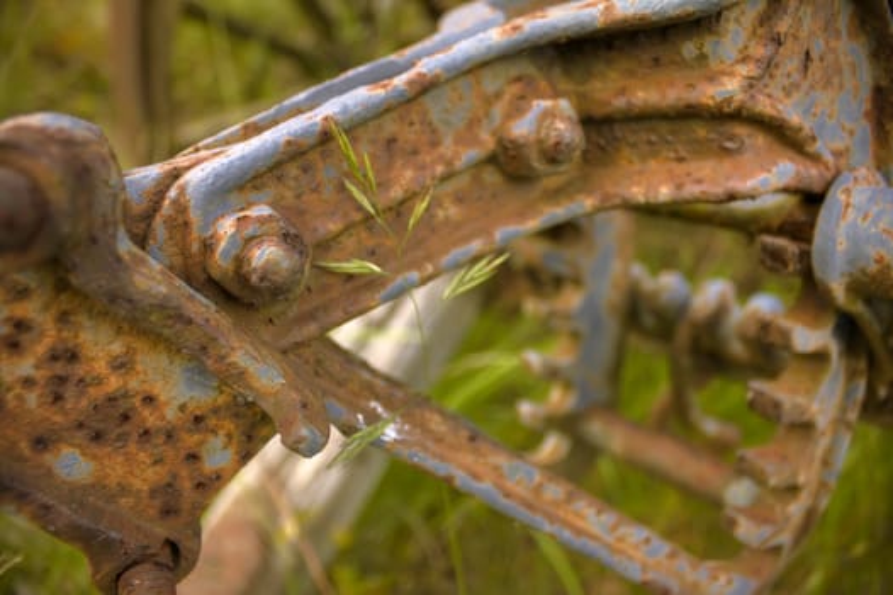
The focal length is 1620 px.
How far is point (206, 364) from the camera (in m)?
0.453
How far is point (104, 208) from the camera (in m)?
0.414
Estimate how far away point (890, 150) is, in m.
0.544
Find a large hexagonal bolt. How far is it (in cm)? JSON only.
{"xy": [257, 255], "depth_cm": 44.9}
